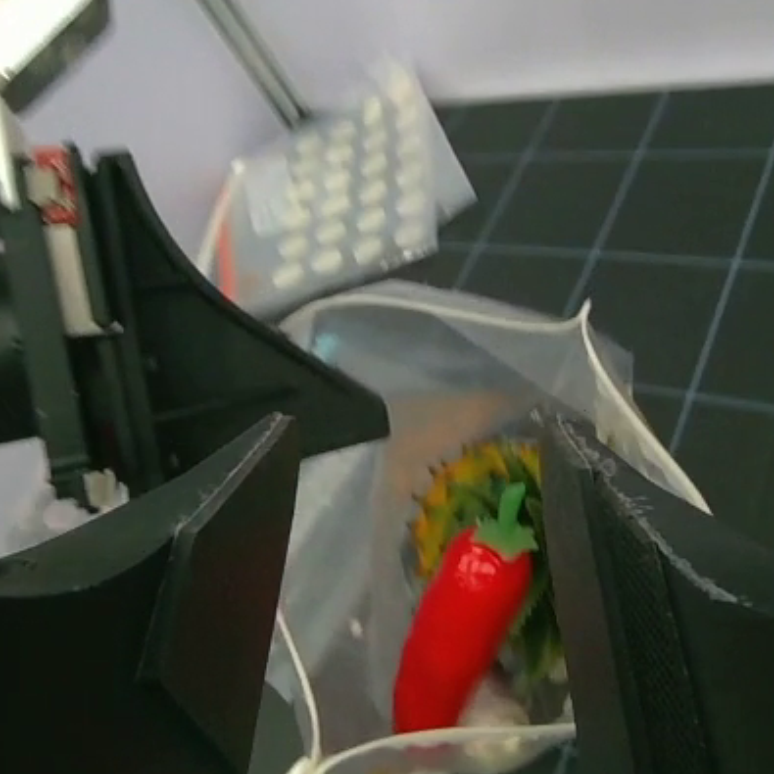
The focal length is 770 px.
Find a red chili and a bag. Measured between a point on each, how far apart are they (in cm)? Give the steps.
Red chili: at (477, 592), depth ≈ 25.9 cm
Bag: at (398, 338), depth ≈ 26.5 cm
Offset in the image plane ≈ 9.0 cm
Depth offset = 26.5 - 25.9 = 0.6 cm
Total distance = sqrt(offset in the image plane^2 + depth offset^2) = sqrt(9.0^2 + 0.6^2) = 9.0 cm
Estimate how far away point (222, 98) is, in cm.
86.8
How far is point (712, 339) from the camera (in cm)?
49.0
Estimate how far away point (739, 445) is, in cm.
44.0
